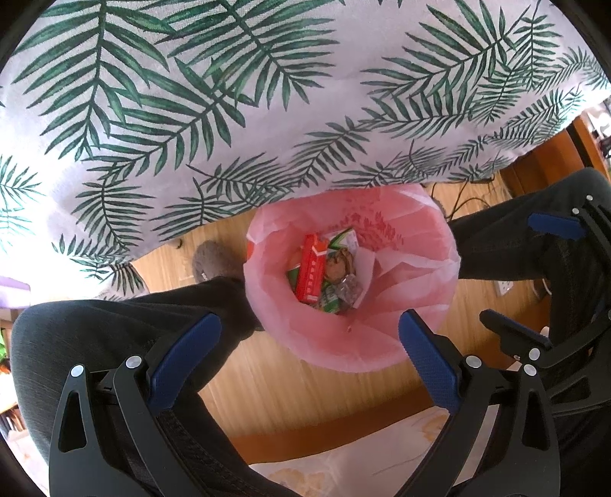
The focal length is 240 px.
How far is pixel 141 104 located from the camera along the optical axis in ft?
0.290

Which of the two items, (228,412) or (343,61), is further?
(228,412)

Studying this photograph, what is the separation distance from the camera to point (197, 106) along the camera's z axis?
0.365ft

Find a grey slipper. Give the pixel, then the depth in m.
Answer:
(214, 260), 0.570 m

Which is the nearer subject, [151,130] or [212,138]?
[151,130]

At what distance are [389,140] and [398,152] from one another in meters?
0.030

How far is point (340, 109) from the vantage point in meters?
0.151

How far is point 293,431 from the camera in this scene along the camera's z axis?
53.8 cm

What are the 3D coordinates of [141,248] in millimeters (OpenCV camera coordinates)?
(-188, -2, 228)

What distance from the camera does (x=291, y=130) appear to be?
0.162 m

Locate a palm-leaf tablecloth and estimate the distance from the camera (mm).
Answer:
(267,95), 121 mm

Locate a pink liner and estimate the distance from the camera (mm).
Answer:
(412, 267), 383 mm

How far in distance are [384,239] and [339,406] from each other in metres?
0.478

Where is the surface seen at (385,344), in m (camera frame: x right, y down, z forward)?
(0.130, 0.149, 0.333)

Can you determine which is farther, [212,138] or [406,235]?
[406,235]

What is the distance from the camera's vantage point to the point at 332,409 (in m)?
0.554

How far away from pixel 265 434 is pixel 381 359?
0.512 meters

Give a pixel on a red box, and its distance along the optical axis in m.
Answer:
[311,267], 0.499 m

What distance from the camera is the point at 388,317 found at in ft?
1.340

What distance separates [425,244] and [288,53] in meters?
0.360

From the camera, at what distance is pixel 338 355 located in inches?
11.99
